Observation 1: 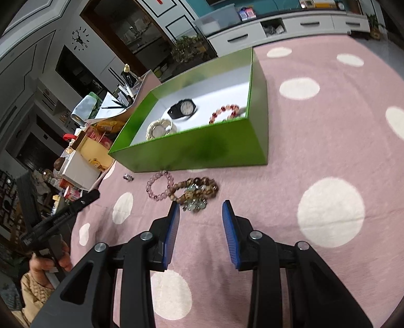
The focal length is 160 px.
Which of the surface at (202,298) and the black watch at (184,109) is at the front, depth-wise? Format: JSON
{"answer": "surface at (202,298)"}
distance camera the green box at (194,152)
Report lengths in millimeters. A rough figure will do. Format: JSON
{"answer_mm": 190}
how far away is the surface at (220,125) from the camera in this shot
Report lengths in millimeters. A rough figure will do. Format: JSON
{"answer_mm": 140}
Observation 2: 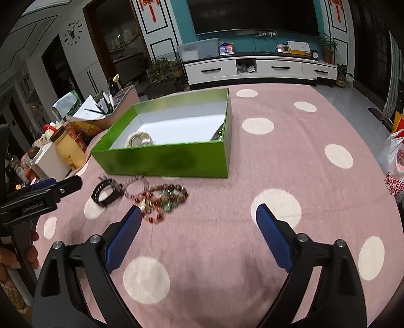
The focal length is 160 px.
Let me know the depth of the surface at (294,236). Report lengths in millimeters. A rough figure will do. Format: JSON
{"answer_mm": 68}
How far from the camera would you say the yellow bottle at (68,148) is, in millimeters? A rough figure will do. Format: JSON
{"answer_mm": 334}
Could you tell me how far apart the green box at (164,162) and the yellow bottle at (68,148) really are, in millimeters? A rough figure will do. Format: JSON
{"answer_mm": 345}
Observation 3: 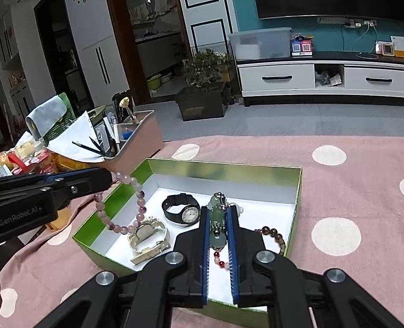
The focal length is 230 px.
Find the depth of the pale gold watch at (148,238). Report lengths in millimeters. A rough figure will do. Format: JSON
{"answer_mm": 348}
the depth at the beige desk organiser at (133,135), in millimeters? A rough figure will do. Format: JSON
{"answer_mm": 515}
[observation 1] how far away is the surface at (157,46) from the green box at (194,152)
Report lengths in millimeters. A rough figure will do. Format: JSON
{"answer_mm": 3858}
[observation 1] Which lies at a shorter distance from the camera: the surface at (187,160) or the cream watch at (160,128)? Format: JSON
{"answer": "surface at (187,160)"}
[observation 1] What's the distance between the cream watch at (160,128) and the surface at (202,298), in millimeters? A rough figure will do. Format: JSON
{"answer_mm": 300}
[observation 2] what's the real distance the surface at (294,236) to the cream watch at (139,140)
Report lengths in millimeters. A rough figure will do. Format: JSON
{"answer_mm": 354}
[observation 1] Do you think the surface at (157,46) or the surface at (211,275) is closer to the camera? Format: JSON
{"answer": "surface at (211,275)"}
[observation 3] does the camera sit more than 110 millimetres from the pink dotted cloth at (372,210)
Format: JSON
{"answer": true}
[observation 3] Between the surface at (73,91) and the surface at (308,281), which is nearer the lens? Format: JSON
{"answer": "surface at (308,281)"}
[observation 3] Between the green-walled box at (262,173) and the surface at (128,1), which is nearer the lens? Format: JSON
{"answer": "green-walled box at (262,173)"}
